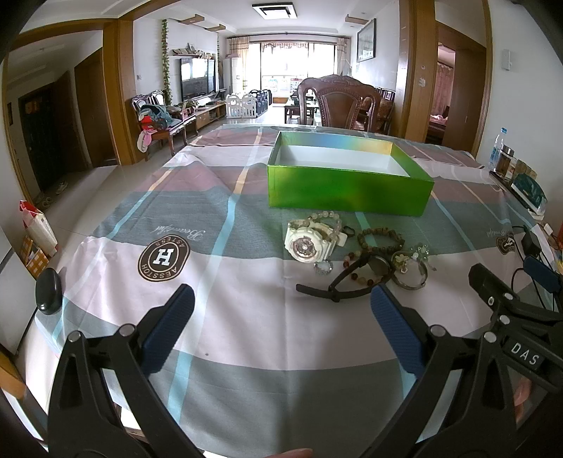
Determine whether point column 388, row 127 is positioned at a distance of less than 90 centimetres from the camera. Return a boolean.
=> false
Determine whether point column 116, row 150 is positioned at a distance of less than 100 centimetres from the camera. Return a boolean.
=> false
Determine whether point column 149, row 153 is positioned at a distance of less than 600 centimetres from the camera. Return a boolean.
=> true
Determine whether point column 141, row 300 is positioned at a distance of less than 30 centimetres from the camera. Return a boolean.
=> true
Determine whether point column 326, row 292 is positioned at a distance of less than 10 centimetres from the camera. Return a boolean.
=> false
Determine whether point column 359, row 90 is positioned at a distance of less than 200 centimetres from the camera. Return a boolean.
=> true
